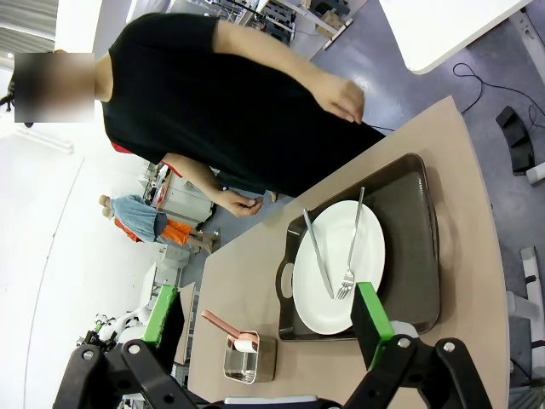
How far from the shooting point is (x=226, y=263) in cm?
112.1

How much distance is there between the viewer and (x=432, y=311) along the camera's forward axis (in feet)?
1.22

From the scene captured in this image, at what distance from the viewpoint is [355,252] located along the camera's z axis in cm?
53.3

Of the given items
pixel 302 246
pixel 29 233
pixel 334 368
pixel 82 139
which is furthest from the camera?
pixel 82 139

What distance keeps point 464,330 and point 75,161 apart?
5.69m

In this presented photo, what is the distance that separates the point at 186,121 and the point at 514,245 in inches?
48.41

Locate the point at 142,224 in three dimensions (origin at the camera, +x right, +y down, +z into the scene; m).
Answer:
(-1.691, 0.189, 3.755)

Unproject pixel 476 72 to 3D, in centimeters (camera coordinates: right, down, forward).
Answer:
(108.4, -73.6, 128.2)

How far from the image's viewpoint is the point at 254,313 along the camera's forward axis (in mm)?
821

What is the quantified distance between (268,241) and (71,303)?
4.55 metres

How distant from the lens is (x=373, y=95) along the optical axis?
2.04 metres

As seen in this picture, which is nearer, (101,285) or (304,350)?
(304,350)

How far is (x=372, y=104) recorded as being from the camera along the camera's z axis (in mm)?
2014

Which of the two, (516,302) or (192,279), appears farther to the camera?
(192,279)

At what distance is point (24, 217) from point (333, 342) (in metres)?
5.19

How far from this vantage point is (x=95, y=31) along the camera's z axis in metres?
2.73

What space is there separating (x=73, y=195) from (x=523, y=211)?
18.163 ft

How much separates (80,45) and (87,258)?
3187 mm

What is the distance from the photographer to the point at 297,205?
0.80 m

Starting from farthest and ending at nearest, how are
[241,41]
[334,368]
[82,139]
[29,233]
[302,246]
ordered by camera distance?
[82,139] → [29,233] → [302,246] → [241,41] → [334,368]

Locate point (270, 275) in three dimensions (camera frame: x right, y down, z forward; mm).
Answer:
(-8, 175, 813)

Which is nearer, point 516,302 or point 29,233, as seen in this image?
point 516,302

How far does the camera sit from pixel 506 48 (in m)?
1.12
